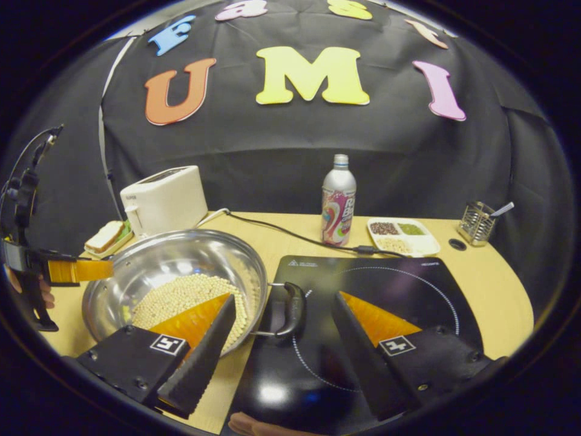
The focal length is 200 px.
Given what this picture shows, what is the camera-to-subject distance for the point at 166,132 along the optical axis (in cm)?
53.2

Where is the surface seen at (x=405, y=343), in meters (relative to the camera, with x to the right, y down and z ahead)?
(0.056, 0.068, 0.062)

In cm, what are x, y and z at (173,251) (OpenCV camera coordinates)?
(-19.9, 6.3, 28.3)

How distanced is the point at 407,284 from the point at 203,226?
49.2cm

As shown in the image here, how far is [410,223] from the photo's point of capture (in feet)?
1.451

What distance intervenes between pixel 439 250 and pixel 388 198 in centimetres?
32.1

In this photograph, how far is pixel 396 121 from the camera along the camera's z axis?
48.9 centimetres

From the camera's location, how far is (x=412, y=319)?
0.163 meters

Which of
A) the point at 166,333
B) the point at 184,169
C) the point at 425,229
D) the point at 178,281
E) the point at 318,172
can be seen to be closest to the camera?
the point at 166,333

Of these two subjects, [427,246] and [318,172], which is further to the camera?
[318,172]

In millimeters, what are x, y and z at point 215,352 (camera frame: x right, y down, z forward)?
(-42, 87, 80)

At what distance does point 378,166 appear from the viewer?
0.565 m

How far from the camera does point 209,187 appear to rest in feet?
2.081

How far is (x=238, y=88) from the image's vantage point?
0.497 metres

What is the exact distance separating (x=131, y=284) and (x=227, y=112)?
2.003 ft

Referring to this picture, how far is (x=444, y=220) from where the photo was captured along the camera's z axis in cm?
47.2

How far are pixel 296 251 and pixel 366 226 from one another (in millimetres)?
200

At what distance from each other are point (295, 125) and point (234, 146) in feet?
0.692

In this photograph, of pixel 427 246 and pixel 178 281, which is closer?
pixel 178 281

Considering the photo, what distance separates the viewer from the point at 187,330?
0.080 meters

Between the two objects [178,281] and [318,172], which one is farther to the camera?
[318,172]

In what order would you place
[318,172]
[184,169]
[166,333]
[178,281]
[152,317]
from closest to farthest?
[166,333] → [152,317] → [178,281] → [184,169] → [318,172]

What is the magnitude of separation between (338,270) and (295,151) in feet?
1.518
